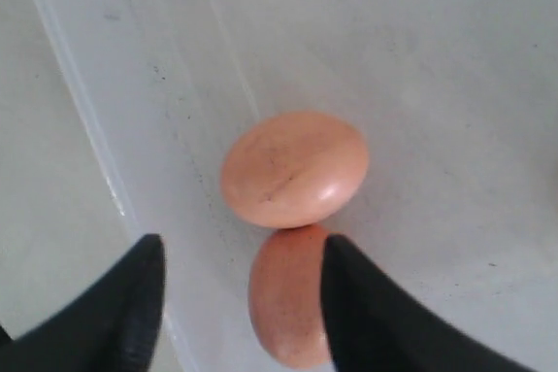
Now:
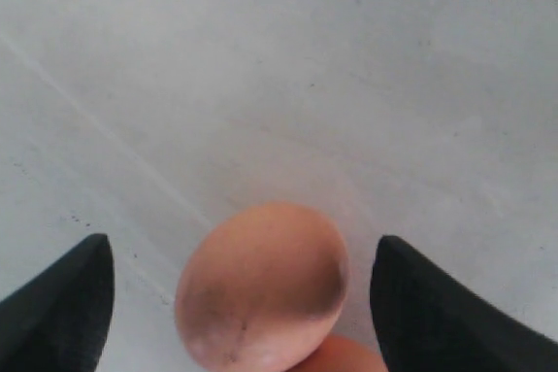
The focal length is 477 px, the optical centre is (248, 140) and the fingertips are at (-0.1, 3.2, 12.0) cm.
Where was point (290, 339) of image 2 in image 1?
[317, 200]
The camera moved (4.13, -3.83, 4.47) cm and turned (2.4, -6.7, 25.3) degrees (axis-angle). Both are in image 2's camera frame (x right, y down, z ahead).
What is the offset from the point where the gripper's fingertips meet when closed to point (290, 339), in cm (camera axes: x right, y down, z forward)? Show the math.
Match in image 1: (317, 200)
Lens distortion: small
Without the rotation = (317, 200) rotated by (-2.4, 6.7, -25.3) degrees = (398, 173)
Parallax in y = 173 - 339 = -166 px
Pixels from centre = 173 - 140 = 33 px
Depth = (focal length * move down - pixels from centre * move ahead) / parallax = (477 * (-3.83) - 33 * 4.47) / (-166) = (-1826.91 - 147.51) / (-166) = -1974.42 / (-166) = 11.9 cm
Right of the camera = (x - centre x) * depth / focal length = (290 - 248) * 11.9 / 477 = 1.0 cm
Down from the camera = (y - centre y) * depth / focal length = (339 - 140) * 11.9 / 477 = 5.0 cm
Offset = (right, down, depth) - fingertips = (1.0, 5.0, 11.9) - (-0.1, 3.2, 12.0) = (1.1, 1.8, -0.1) cm
If I closed now, would that point be between the fingertips? maybe
